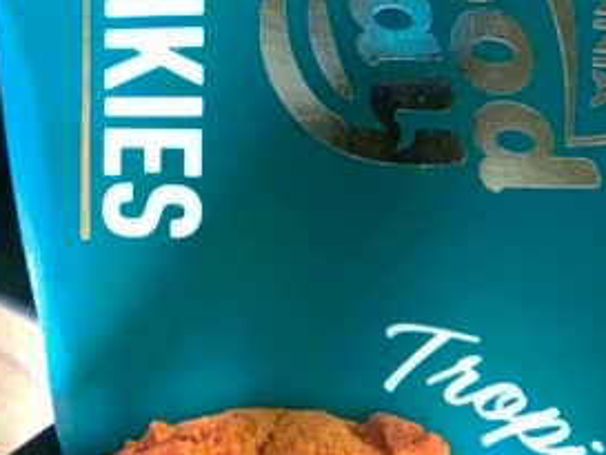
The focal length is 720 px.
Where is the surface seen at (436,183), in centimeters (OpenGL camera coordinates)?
(1.3, 0.4, -7.1)

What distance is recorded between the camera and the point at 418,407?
75mm

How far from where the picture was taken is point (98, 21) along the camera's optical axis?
71 mm

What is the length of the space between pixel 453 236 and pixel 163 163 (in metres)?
0.03

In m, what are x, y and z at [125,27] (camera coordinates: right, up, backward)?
(-0.017, 0.020, -0.071)

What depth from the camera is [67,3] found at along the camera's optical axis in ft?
0.23

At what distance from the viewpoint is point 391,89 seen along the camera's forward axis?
0.229 feet

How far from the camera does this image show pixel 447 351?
0.244 ft

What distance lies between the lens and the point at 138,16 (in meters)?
0.07

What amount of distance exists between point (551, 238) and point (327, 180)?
24mm

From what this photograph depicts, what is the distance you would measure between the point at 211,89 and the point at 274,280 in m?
0.02

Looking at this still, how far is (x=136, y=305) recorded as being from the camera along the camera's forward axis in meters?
0.08

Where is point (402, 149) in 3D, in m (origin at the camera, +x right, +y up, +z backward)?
(0.010, 0.008, -0.071)

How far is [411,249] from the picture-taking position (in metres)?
0.07

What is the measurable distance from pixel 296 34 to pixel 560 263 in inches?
1.38

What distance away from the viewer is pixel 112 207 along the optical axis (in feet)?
0.24
